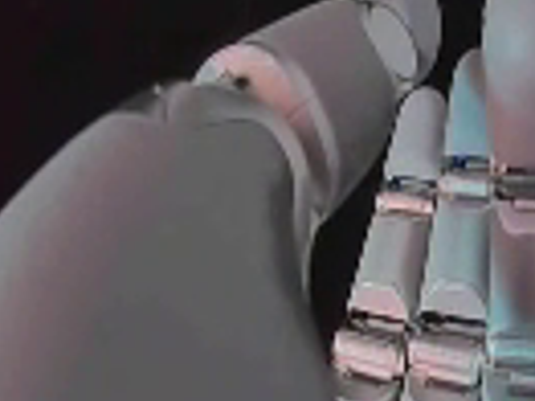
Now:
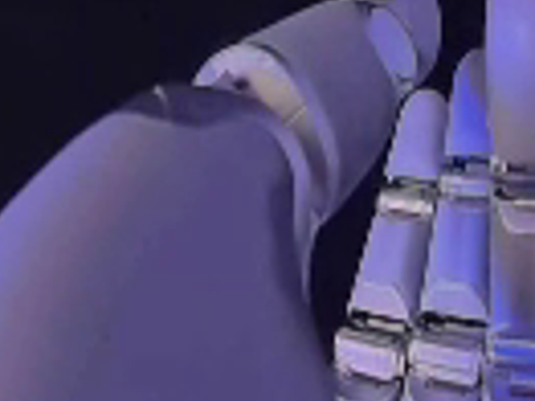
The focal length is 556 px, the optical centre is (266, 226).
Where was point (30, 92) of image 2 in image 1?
[24, 45]
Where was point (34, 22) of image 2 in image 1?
out of view
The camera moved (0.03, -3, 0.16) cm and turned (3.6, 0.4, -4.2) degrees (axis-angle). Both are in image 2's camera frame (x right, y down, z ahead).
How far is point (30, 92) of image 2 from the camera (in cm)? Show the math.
Same point in image 1: (24, 45)
Lens distortion: too large to triangulate
Estimated depth: about 70.1 cm
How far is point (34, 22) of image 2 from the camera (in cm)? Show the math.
Same point in image 1: out of view, so can't triangulate
Estimated depth: about 73.2 cm
